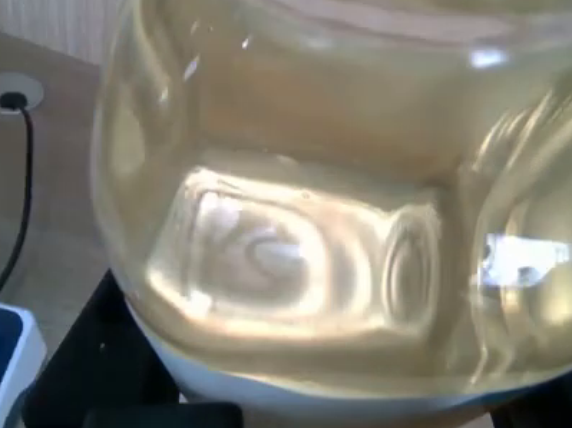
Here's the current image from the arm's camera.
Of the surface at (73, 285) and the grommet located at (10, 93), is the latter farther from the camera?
yes
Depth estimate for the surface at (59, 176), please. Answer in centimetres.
The camera is 40.8 centimetres from the surface at (59, 176).
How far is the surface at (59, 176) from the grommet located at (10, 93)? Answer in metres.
The distance is about 0.109 metres.
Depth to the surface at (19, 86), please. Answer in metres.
About 0.447 metres from the camera.
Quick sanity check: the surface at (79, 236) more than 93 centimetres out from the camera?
no
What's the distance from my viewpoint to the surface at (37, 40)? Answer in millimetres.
Its depth is about 476 millimetres.
